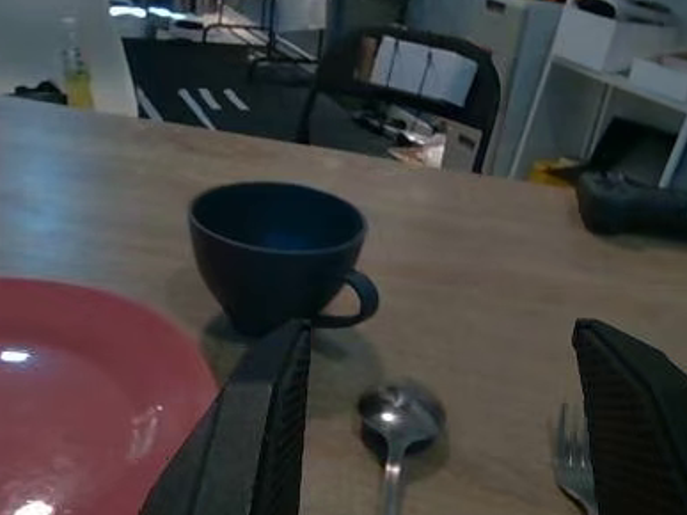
**Which one is more distant from the lens: the spot at <110, 327> or the spot at <531, 270>?**
The spot at <531, 270>

**So which is further, the spot at <228, 309> or the spot at <322, 485>?**
The spot at <228, 309>

**Farther one, the spot at <639, 43> or the spot at <205, 261>?**
The spot at <639, 43>

**What's the depth to the spot at <18, 400>?**
Approximately 31.8 centimetres

**How far is the spot at <205, 261> located from the spot at <228, 309>?**
Approximately 3.2 centimetres

